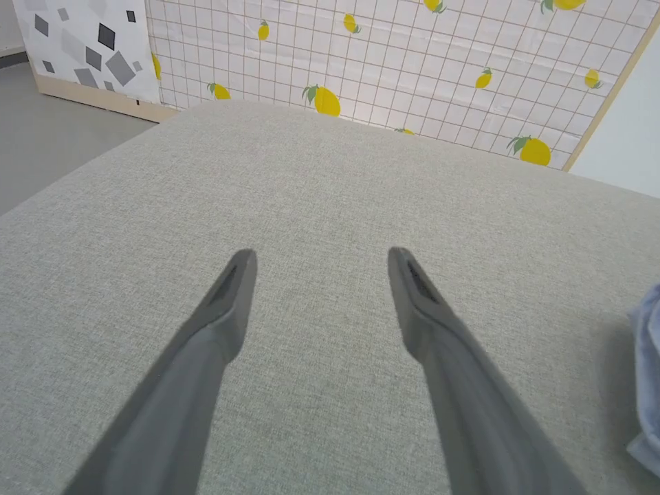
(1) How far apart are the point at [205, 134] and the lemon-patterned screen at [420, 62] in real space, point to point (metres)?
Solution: About 0.684 m apart.
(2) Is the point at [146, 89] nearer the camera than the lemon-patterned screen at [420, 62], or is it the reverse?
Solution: Looks like the lemon-patterned screen at [420, 62].
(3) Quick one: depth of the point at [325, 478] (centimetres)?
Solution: About 16.2 cm from the camera.
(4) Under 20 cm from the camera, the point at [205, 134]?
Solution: no
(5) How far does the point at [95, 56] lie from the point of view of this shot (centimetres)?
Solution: The point at [95, 56] sits about 102.6 cm away.
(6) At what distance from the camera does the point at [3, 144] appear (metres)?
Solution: That's 0.952 m.
